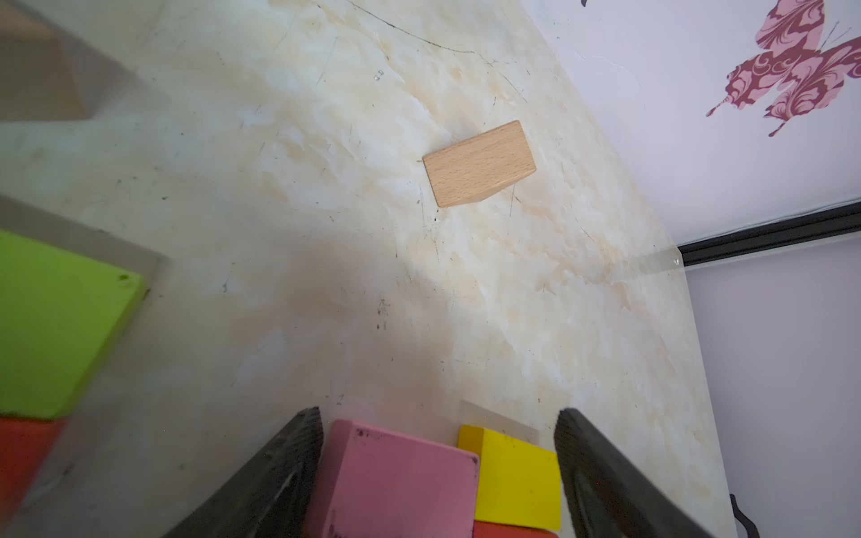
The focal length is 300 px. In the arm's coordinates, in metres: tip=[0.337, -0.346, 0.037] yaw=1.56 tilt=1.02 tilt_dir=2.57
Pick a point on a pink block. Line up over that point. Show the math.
Pink block: pixel (375, 477)
Spot straight below the gripper: (385, 418)
Gap right in the image ≈ -0.014 m
Gap up in the image ≈ -0.012 m
Image right, in the arm's axes = (cos(yaw), sin(yaw)) = (cos(1.56), sin(1.56)) = (0.011, 1.000)
Image up, in the arm's axes = (-sin(yaw), cos(yaw)) = (-1.000, 0.011)
Move = gap right × image right + gap up × image up = -0.014 × (0.011, 1.000) + (-0.012) × (-1.000, 0.011) = (0.012, -0.014) m
Goal = tip + move = (0.337, -0.346) + (0.012, -0.014) = (0.349, -0.360) m
Distance to move = √(0.012² + (-0.014)²) = 0.018 m
Lined up before moving (within 0.02 m)? 0.018 < 0.02, so yes
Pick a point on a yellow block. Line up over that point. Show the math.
Yellow block: pixel (518, 475)
Spot straight below the gripper: (385, 418)
Gap right in the image ≈ 0.062 m
Gap up in the image ≈ -0.025 m
Image right, in the arm's axes = (cos(yaw), sin(yaw)) = (cos(1.56), sin(1.56)) = (0.011, 1.000)
Image up, in the arm's axes = (-sin(yaw), cos(yaw)) = (-1.000, 0.011)
Move = gap right × image right + gap up × image up = 0.062 × (0.011, 1.000) + (-0.025) × (-1.000, 0.011) = (0.026, 0.062) m
Goal = tip + move = (0.337, -0.346) + (0.026, 0.062) = (0.363, -0.284) m
Distance to move = √(0.026² + 0.062²) = 0.067 m
Lined up before moving (within 0.02 m)? 0.067 ≥ 0.02, so no
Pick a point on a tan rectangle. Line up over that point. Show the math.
Tan rectangle: pixel (476, 167)
Spot straight below the gripper: (385, 418)
Gap right in the image ≈ 0.039 m
Gap up in the image ≈ 0.113 m
Image right, in the arm's axes = (cos(yaw), sin(yaw)) = (cos(1.56), sin(1.56)) = (0.011, 1.000)
Image up, in the arm's axes = (-sin(yaw), cos(yaw)) = (-1.000, 0.011)
Move = gap right × image right + gap up × image up = 0.039 × (0.011, 1.000) + 0.113 × (-1.000, 0.011) = (-0.113, 0.040) m
Goal = tip + move = (0.337, -0.346) + (-0.113, 0.040) = (0.224, -0.306) m
Distance to move = √((-0.113)² + 0.040²) = 0.120 m
Lined up before moving (within 0.02 m)? 0.120 ≥ 0.02, so no
